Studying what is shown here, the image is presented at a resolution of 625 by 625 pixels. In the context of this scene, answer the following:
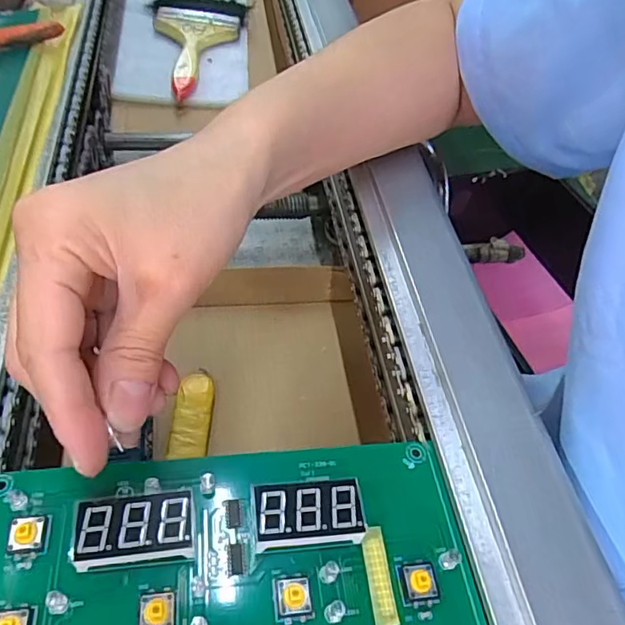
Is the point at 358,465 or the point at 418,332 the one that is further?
the point at 418,332

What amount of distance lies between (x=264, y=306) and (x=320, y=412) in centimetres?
9.0

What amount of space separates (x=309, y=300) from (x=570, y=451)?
0.664ft

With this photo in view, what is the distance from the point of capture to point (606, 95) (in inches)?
9.43

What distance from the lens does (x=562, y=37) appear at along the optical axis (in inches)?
9.47

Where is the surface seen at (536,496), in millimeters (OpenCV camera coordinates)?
(83, 68, 202)

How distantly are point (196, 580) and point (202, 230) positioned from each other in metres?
0.12

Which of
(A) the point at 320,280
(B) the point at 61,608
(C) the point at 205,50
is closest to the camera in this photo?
(B) the point at 61,608

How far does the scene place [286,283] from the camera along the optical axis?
14.82 inches

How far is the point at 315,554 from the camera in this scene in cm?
18.9

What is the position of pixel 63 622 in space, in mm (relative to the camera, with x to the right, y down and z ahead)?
(-78, 97, 166)

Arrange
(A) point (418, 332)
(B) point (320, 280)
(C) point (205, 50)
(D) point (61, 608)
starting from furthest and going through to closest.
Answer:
(C) point (205, 50) → (B) point (320, 280) → (A) point (418, 332) → (D) point (61, 608)

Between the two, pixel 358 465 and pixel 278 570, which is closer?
pixel 278 570

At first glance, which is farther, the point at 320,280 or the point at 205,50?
the point at 205,50

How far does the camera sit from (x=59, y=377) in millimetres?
163

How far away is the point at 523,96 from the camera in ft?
0.89

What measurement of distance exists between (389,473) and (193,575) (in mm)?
81

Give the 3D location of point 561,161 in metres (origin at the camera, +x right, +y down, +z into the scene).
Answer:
(0.129, -0.079, 0.283)

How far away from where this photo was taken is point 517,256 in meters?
0.44

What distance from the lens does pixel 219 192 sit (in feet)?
0.60

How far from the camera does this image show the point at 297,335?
0.37m

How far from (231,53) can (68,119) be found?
1.089 feet

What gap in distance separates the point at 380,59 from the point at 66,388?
0.709 ft
